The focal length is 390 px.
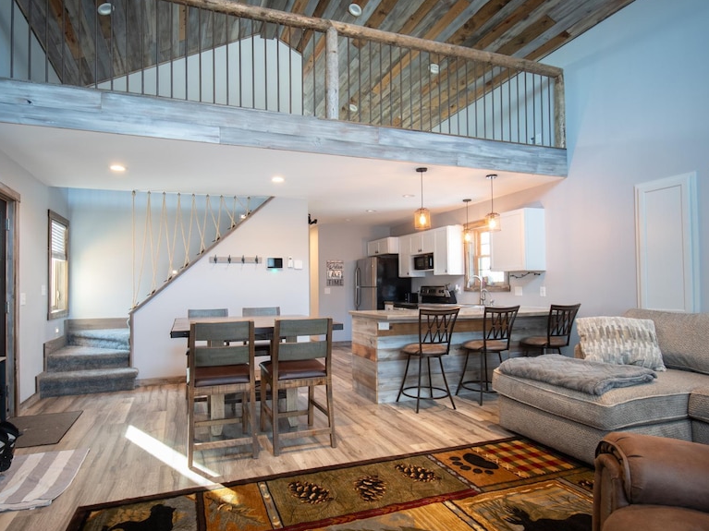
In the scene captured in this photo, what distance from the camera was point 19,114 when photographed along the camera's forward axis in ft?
8.95

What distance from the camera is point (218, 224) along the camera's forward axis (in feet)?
19.9

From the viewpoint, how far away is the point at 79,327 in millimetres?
5226

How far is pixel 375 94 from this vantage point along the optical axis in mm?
6456

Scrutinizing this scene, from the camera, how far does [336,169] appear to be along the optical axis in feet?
13.8

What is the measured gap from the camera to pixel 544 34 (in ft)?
16.3

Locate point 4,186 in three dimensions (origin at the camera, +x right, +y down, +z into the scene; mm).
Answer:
(-3166, -717, 3259)

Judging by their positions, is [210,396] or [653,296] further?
[653,296]

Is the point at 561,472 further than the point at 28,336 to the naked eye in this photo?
No

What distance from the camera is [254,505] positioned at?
2.05m

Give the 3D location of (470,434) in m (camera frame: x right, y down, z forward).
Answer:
(0.91, 1.37, 3.24)

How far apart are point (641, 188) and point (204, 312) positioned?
467 cm

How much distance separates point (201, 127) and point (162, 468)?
8.71 ft

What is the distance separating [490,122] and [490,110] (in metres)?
0.16

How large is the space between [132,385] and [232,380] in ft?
8.76

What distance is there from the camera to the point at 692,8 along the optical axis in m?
3.85

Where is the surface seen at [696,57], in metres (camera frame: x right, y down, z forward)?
(2.95, -1.81, 3.84)

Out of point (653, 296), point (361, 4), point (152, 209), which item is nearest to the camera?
point (653, 296)

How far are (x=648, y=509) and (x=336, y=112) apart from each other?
354 cm

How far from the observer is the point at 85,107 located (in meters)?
2.91

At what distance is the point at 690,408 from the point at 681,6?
11.6ft

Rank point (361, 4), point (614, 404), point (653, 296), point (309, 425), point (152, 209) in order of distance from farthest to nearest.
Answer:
point (152, 209), point (361, 4), point (653, 296), point (309, 425), point (614, 404)

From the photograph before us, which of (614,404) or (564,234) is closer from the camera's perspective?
(614,404)
